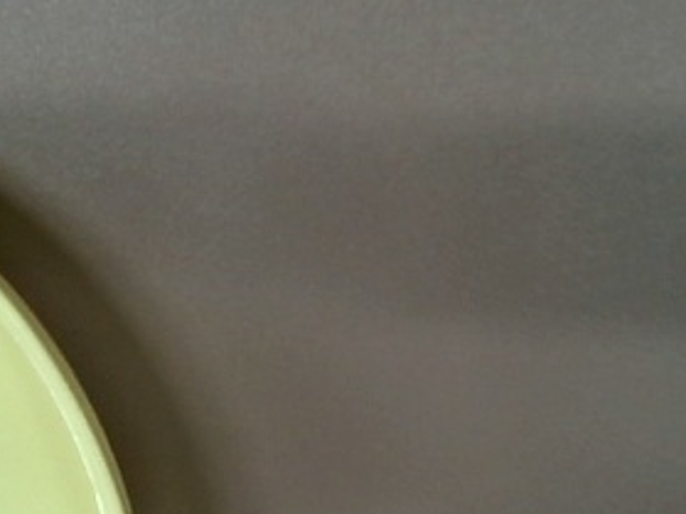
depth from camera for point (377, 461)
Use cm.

15 cm

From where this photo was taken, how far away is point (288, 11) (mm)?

138 mm

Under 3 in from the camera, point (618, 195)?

no

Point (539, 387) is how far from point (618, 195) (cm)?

3 cm

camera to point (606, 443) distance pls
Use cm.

15 cm

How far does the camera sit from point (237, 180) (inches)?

6 in

